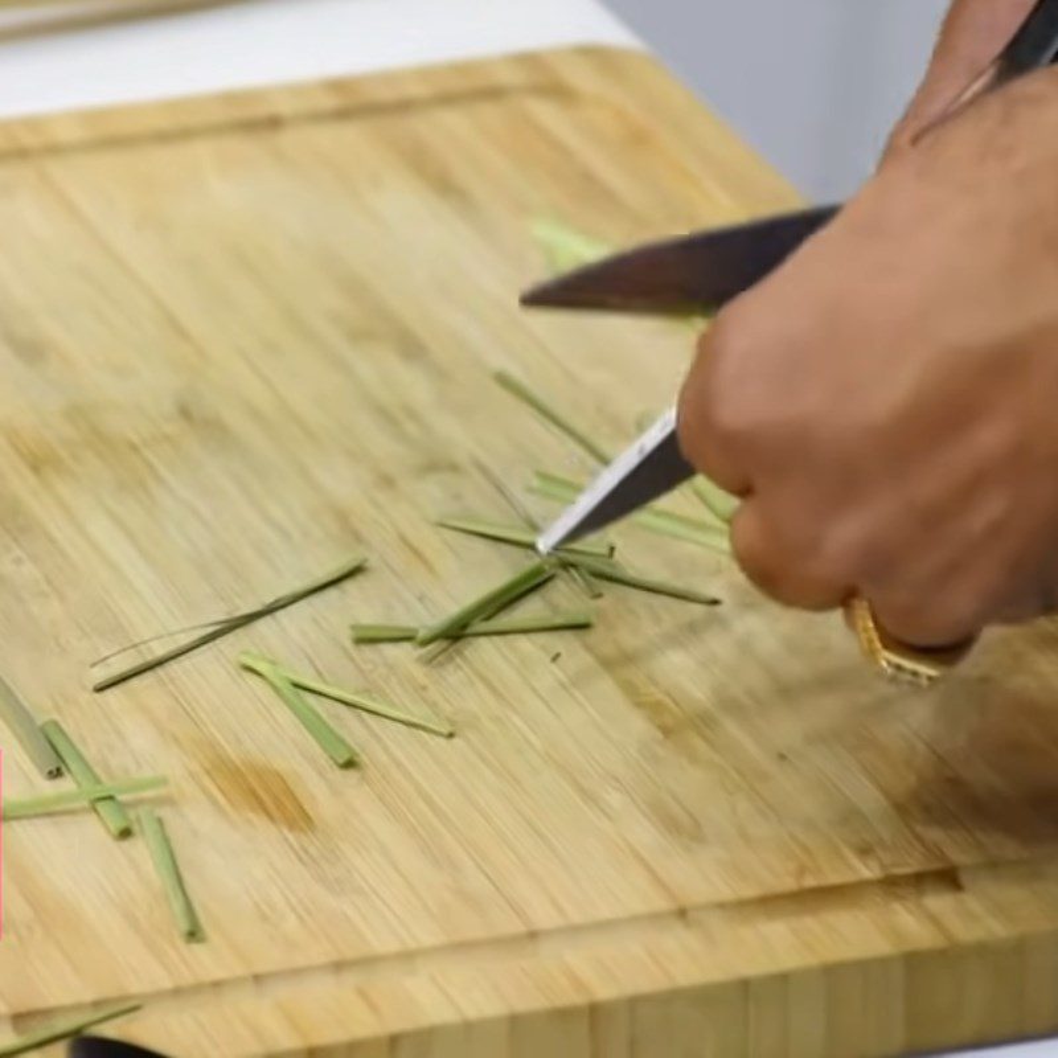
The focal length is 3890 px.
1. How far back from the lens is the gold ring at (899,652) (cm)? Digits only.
63.1
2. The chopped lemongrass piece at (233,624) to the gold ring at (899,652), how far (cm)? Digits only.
12.6
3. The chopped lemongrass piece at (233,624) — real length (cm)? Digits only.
5.3
